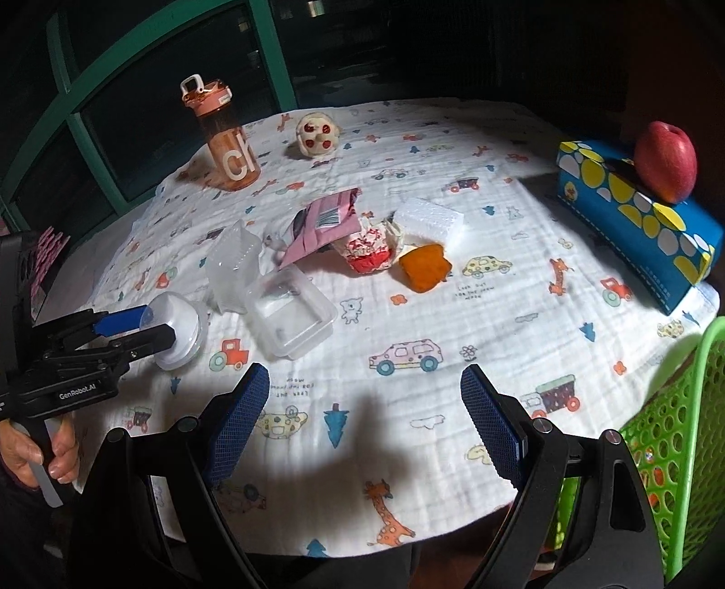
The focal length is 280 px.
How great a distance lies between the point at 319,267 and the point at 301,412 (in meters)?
0.147

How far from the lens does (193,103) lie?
0.307m

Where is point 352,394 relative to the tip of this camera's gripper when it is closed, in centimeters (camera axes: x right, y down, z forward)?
(-1.0, 3.7, 6.3)

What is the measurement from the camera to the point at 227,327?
0.831ft

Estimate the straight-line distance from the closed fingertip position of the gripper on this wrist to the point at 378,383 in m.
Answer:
0.072

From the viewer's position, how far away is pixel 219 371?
8.77 inches

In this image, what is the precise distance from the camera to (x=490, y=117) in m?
0.513

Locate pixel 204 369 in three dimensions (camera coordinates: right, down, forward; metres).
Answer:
(-0.152, 0.073, 0.225)

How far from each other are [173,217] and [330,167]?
338mm

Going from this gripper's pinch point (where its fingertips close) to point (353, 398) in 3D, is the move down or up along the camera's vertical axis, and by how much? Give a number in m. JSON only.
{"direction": "down", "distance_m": 0.039}

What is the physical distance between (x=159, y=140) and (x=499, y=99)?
3.182 ft

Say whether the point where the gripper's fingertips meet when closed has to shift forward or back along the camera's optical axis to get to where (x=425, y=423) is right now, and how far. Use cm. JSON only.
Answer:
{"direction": "forward", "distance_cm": 3.8}

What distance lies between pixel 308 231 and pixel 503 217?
0.710ft

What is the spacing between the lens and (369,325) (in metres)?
0.229

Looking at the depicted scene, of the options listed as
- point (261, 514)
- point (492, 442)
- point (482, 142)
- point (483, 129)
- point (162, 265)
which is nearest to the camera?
point (492, 442)

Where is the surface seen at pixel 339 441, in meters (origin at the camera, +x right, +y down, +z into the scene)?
(-0.017, 0.100, 0.170)

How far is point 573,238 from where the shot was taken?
24.7 centimetres

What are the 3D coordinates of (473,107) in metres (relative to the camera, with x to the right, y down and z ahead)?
(0.271, -0.460, 0.545)

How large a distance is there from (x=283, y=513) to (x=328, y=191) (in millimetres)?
376

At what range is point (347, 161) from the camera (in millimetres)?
434

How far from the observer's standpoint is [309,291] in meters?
0.266

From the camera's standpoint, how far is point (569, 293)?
206mm

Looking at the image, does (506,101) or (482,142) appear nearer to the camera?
(482,142)

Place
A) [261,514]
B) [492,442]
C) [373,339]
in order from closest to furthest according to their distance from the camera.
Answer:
[492,442]
[261,514]
[373,339]

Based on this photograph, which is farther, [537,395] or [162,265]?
[162,265]

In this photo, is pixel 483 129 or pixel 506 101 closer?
pixel 483 129

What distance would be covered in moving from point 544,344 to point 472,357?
0.204 ft
